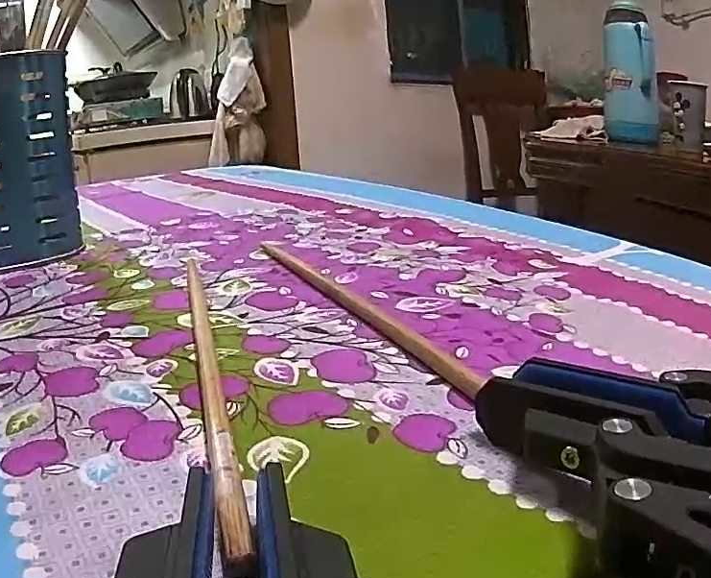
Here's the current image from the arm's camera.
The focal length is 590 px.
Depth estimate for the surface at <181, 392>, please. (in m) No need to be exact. 0.18
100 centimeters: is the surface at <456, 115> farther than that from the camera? yes
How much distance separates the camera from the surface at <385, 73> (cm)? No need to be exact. 181
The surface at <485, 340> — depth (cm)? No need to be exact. 22
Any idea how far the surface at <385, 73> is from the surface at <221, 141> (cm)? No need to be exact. 57
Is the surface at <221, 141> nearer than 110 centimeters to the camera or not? no
